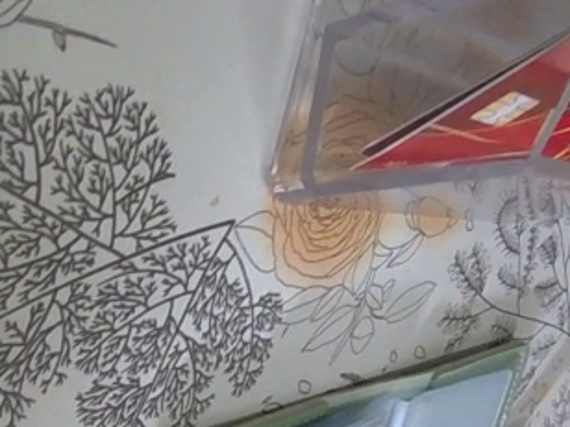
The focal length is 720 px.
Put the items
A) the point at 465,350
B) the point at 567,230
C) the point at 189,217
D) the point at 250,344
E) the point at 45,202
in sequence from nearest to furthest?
the point at 45,202, the point at 189,217, the point at 250,344, the point at 465,350, the point at 567,230

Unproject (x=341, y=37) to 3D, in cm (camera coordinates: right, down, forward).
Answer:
(1.0, -3.2, 13.6)

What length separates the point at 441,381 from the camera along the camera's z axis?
0.662 ft

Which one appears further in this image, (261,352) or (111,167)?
(261,352)

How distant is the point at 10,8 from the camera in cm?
9.2

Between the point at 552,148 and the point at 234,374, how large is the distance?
0.08 metres

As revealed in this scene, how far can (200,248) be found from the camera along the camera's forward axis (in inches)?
5.04

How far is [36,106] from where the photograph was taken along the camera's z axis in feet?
0.32

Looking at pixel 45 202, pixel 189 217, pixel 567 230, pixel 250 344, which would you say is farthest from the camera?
pixel 567 230

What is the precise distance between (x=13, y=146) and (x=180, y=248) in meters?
0.04

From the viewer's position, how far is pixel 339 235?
0.16 metres

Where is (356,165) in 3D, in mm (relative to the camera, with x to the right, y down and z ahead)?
(14, -9, 149)

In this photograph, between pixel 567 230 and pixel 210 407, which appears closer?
pixel 210 407

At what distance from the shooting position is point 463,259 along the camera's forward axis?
7.90 inches

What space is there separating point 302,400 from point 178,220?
65mm

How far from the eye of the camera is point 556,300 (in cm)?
26.1

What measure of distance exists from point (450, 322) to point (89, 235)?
12.8cm

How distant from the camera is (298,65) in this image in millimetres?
132

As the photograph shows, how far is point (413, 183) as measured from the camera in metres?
0.15

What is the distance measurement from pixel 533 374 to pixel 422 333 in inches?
3.72

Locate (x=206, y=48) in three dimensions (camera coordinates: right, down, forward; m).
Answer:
(-0.013, -0.026, 0.117)

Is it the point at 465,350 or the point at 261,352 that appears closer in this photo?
the point at 261,352
